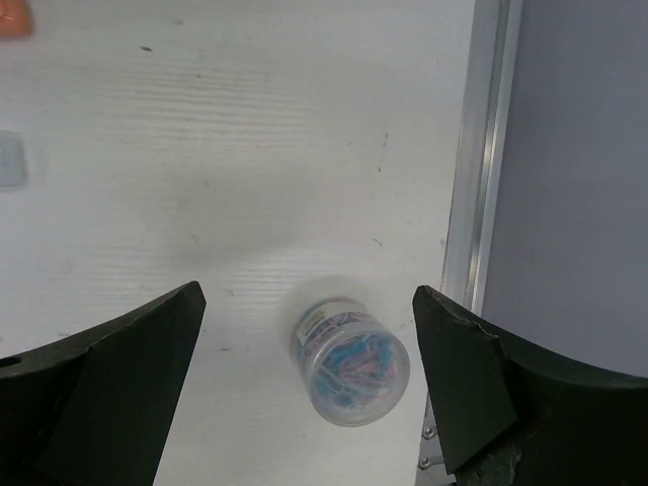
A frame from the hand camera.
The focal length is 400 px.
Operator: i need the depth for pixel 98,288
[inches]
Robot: 8.6
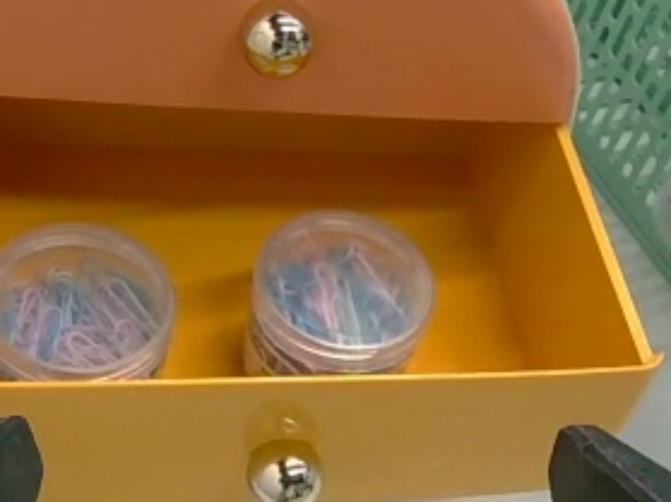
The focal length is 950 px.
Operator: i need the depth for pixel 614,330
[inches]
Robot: 11.7
